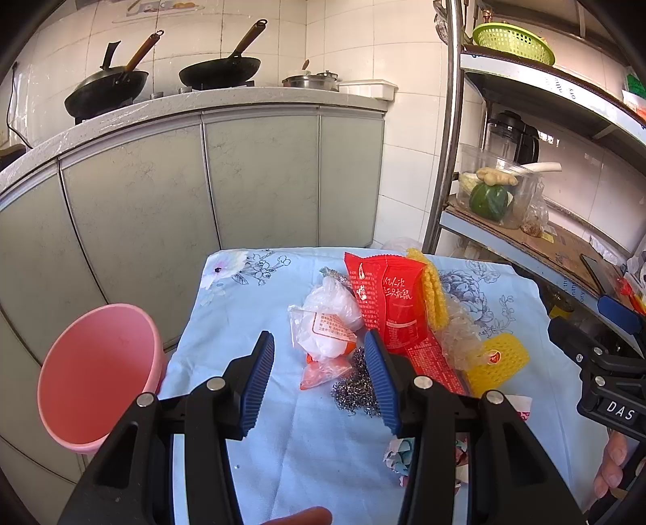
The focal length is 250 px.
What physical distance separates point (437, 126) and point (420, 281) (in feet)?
2.986

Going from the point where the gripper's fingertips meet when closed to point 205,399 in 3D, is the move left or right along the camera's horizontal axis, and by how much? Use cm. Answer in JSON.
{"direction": "left", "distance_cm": 3.7}

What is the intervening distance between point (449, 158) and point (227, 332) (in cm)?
55.5

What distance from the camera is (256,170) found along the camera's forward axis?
68.1 cm

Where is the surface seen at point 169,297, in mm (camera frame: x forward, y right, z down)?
(662, -464, 72)

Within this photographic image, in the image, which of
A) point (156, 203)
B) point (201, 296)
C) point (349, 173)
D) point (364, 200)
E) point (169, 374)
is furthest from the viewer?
point (364, 200)

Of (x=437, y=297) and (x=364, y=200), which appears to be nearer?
(x=437, y=297)

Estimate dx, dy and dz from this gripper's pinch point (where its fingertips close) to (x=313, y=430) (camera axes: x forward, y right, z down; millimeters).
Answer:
(50, -6, 97)

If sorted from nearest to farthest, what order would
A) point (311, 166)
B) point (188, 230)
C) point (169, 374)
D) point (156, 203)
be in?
point (169, 374) → point (156, 203) → point (188, 230) → point (311, 166)

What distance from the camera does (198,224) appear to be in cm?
63.6

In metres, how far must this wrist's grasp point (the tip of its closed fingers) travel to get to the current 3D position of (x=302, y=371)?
0.118

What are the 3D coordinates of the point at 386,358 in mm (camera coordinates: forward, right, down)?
(95, 27, 34)

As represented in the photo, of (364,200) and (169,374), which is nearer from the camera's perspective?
(169,374)

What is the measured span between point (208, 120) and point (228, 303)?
1.681ft

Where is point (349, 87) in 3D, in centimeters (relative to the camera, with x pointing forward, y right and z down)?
(86.0, 12.4, -80.9)

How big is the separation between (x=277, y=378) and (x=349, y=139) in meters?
0.902

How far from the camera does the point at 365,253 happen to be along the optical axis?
38.0cm

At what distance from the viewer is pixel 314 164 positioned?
81.4cm

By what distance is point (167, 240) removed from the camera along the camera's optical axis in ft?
1.931

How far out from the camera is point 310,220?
3.047 feet

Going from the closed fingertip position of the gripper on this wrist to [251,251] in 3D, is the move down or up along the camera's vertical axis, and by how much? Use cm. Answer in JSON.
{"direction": "up", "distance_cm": 6.8}

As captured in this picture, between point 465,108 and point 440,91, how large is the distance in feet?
0.402

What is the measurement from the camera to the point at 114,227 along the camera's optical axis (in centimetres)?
45.8

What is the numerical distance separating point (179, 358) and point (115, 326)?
0.571 feet

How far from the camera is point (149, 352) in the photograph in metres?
0.303

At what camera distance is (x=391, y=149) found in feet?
3.221
